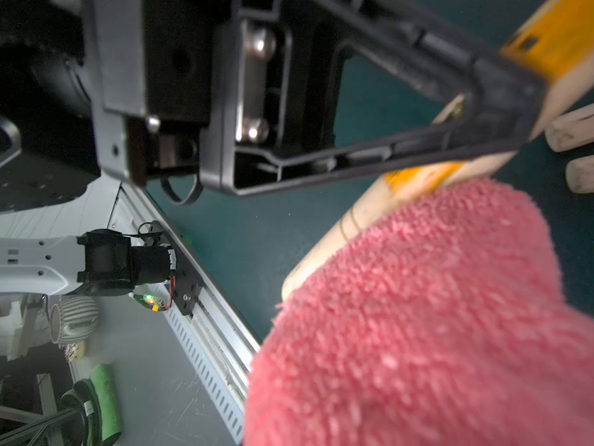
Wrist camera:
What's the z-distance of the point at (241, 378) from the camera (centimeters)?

The point at (241, 378) sits about 35.1 cm away.

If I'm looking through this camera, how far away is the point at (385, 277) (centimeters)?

The camera is 5.5 cm from the point at (385, 277).

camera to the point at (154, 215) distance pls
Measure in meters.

Roughly 0.528 m.

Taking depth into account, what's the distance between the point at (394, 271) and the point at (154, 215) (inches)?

That's roughly 22.5 in.

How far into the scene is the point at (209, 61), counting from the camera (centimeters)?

Around 6.3 cm.

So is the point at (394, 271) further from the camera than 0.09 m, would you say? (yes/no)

No.

